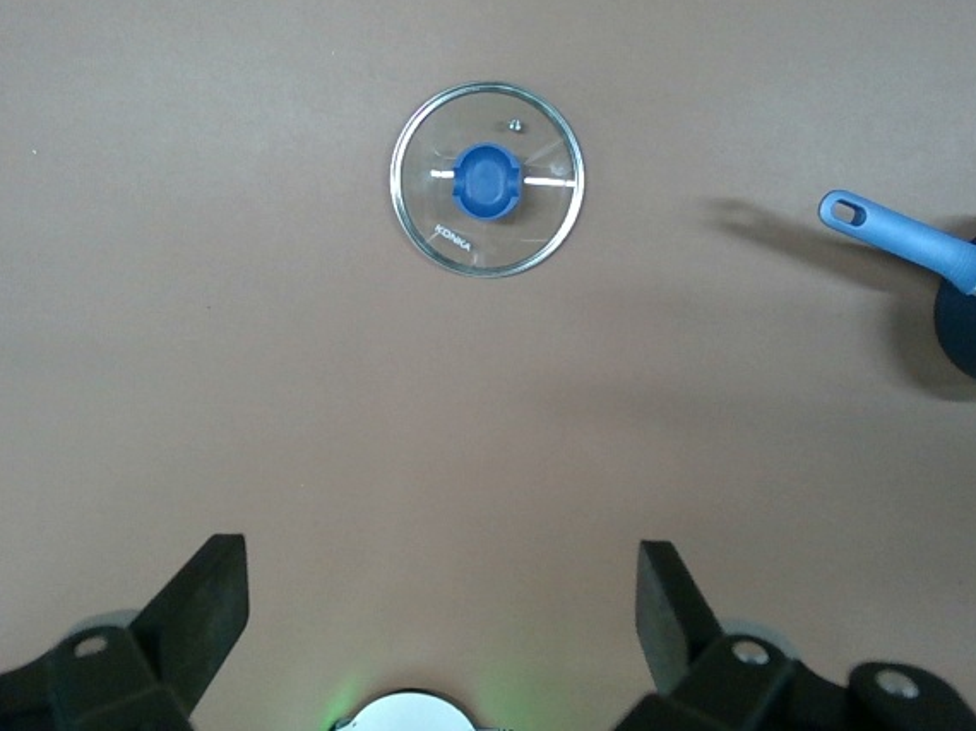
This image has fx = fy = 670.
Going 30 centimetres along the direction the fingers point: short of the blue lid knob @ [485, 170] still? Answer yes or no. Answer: Yes
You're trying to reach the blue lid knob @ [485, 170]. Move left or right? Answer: Right
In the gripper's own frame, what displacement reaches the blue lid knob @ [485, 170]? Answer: Right: 1.0 centimetres / up: 15.6 centimetres / forward: 39.1 centimetres
